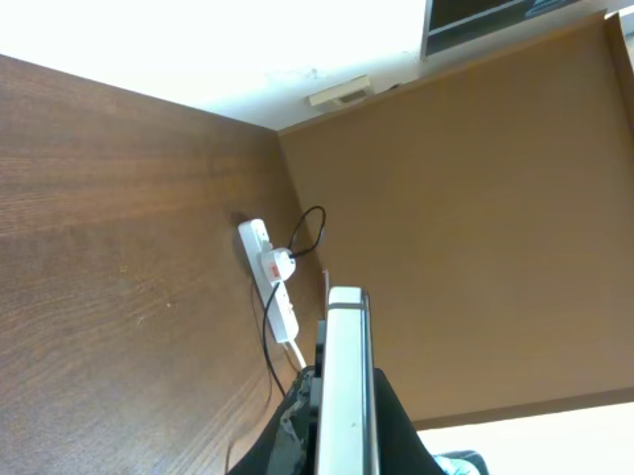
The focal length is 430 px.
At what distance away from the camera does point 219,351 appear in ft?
1.769

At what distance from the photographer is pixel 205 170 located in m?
0.644

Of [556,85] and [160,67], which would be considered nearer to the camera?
[160,67]

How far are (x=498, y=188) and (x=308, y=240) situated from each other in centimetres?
46.3

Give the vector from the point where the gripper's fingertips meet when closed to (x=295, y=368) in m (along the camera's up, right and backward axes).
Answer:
(-0.192, -0.043, -0.648)

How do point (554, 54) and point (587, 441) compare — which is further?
point (587, 441)

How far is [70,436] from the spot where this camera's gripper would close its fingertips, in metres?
0.313

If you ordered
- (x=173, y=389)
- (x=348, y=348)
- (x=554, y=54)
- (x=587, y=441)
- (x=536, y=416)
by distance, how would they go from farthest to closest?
(x=587, y=441), (x=536, y=416), (x=554, y=54), (x=173, y=389), (x=348, y=348)

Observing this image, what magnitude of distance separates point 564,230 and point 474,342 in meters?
0.335

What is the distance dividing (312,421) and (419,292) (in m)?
1.000

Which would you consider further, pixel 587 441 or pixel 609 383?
pixel 587 441

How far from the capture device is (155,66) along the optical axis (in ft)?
1.577

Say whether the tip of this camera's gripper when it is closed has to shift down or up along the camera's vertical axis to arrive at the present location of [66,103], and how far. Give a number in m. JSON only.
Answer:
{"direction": "up", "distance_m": 0.160}

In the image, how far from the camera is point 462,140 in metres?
0.965

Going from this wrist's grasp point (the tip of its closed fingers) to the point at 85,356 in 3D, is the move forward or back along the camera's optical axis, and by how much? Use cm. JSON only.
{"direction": "forward", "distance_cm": 25.9}

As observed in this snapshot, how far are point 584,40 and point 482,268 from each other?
54.5cm

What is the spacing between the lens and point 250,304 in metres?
0.655

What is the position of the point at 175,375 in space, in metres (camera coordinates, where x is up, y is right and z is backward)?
(-0.141, -0.144, -0.447)

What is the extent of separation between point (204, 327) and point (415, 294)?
0.640 meters

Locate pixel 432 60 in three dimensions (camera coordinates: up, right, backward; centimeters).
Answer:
(40.7, 26.5, -96.3)

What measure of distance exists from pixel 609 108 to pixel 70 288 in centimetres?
103.4

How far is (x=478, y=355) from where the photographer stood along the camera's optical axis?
39.98 inches

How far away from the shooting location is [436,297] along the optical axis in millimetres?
1025

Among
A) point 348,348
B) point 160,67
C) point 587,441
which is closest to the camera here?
point 348,348

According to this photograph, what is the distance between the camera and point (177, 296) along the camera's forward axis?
492 millimetres

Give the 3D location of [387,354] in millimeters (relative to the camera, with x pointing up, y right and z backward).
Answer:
(-297, 180, -1079)

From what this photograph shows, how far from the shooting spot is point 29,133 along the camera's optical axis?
1.209 ft
